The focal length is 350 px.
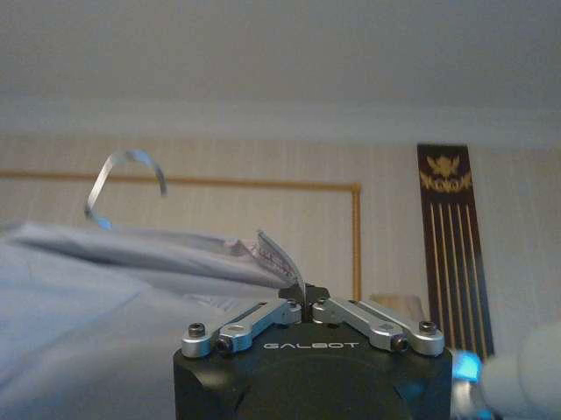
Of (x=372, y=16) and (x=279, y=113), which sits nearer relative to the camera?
(x=372, y=16)

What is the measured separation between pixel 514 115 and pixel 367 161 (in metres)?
0.98

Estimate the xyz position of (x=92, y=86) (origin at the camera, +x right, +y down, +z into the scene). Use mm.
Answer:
(-1194, -809, 2156)

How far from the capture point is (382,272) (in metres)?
1.89

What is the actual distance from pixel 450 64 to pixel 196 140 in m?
1.54

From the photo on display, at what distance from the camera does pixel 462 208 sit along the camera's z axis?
1969 millimetres

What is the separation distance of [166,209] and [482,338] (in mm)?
1862

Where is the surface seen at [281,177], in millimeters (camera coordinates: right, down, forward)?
(0, -226, 2103)

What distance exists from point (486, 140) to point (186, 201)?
1886 millimetres

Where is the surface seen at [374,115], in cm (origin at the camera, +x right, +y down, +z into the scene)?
(59.0, -62.6, 218.7)

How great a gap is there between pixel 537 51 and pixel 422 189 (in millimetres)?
882

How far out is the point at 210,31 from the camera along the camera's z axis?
1.72 meters

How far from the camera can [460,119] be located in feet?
7.07

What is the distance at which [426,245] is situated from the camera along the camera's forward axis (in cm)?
190.8

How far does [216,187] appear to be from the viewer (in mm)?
2100

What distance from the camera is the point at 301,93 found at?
212.1cm

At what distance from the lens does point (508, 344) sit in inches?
67.82

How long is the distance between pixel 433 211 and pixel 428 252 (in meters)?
0.25

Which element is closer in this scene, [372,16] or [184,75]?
[372,16]

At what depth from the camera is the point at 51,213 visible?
207.9 centimetres
